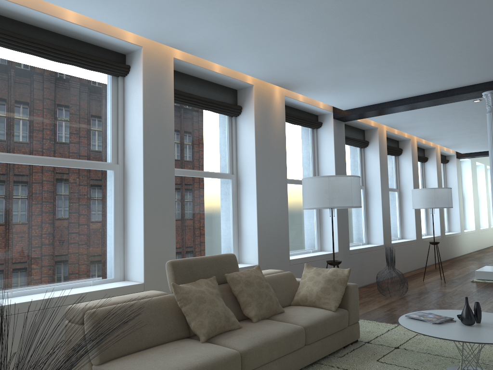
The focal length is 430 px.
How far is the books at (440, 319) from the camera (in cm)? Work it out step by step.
Endpoints: (423, 313), (454, 320)
True size ≈ 25.6 cm
Size in pixels = √((454 − 423)² + (320 − 313)²) = 32 px
Distance from the camera = focal length × true size / size in pixels = 430 × 25.6 / 32 = 344.0 cm
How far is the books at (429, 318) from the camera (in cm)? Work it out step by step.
Endpoints: (405, 315), (453, 320)
True size ≈ 40.2 cm
Size in pixels = √((453 − 405)² + (320 − 315)²) = 48 px
Distance from the camera = focal length × true size / size in pixels = 430 × 40.2 / 48 = 360.1 cm
